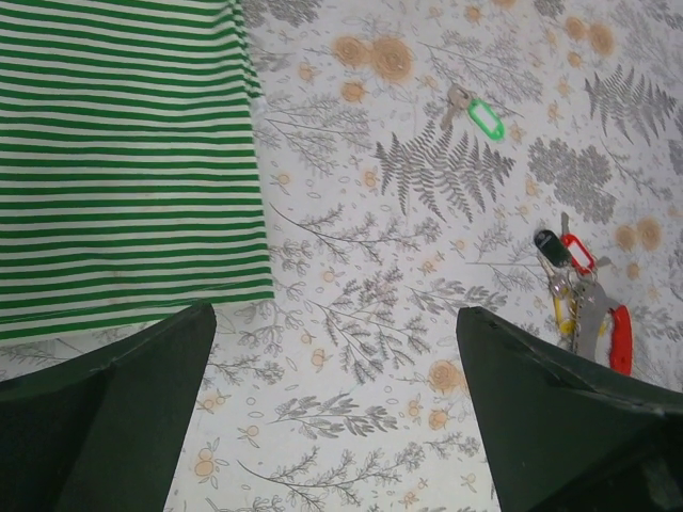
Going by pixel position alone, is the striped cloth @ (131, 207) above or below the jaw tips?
Above.
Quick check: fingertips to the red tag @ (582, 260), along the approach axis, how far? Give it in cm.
About 20.4 centimeters.
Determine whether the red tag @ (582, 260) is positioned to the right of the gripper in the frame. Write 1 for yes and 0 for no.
1
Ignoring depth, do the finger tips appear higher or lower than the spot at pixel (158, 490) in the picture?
Higher.
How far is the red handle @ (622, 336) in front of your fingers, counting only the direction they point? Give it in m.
About 0.143 meters.
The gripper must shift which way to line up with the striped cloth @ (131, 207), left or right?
Left.
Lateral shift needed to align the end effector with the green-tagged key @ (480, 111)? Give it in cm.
14.3 centimeters right.
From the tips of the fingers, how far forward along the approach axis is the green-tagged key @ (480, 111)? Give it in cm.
About 30.3 centimeters.
